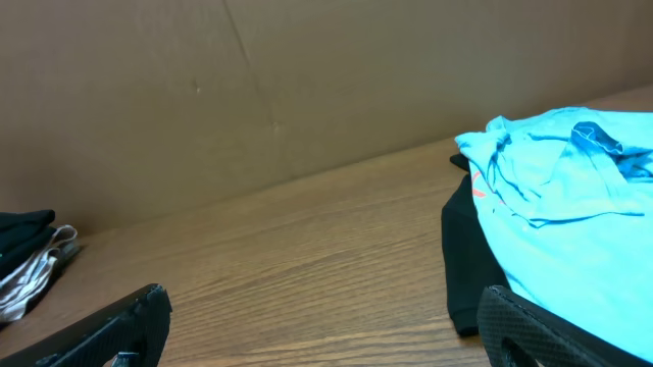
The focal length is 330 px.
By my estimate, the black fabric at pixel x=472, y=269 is 31.3 cm from the camera.
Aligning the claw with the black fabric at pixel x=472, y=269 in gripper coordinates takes 14.1 cm to the right and 13.5 cm down.
